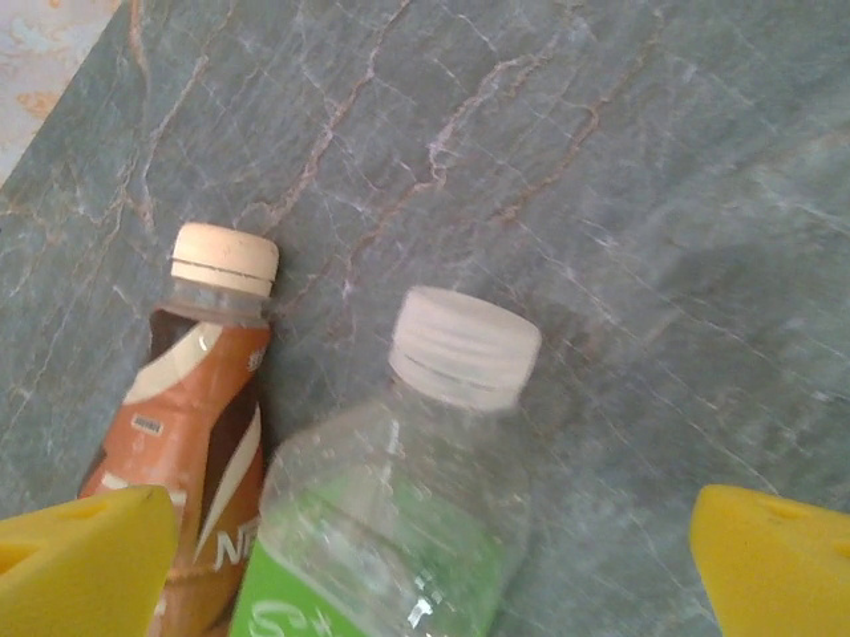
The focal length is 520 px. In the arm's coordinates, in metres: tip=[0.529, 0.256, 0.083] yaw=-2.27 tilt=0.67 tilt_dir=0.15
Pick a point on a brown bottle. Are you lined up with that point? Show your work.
Brown bottle: pixel (201, 385)
Spot straight below the gripper: (514, 452)
Offset right in the image ~ -0.091 m
Offset up in the image ~ 0.012 m
Image right, in the arm's axes = (cos(yaw), sin(yaw)) = (cos(-2.27), sin(-2.27)) = (-0.644, -0.765)
Image up, in the arm's axes = (-sin(yaw), cos(yaw)) = (0.765, -0.644)
Move = offset right * image right + offset up * image up = -0.091 * (-0.644, -0.765) + 0.012 * (0.765, -0.644) = (0.068, 0.062) m
Target = tip + move = (0.529, 0.256) + (0.068, 0.062) = (0.597, 0.318) m
Distance to move = sqrt(0.068**2 + 0.062**2) = 0.092 m
Lined up (within 0.02 m)? 0.092 >= 0.02, so no
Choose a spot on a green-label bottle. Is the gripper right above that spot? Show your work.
Green-label bottle: pixel (412, 506)
Spot straight below the gripper: (514, 452)
Offset right in the image ~ -0.014 m
Offset up in the image ~ -0.007 m
Image right, in the arm's axes = (cos(yaw), sin(yaw)) = (cos(-2.27), sin(-2.27)) = (-0.644, -0.765)
Image up, in the arm's axes = (-sin(yaw), cos(yaw)) = (0.765, -0.644)
Move = offset right * image right + offset up * image up = -0.014 * (-0.644, -0.765) + (-0.007) * (0.765, -0.644) = (0.004, 0.015) m
Target = tip + move = (0.529, 0.256) + (0.004, 0.015) = (0.533, 0.271) m
Distance to move = sqrt(0.004**2 + 0.015**2) = 0.016 m
Lined up (within 0.02 m)? 0.016 < 0.02, so yes
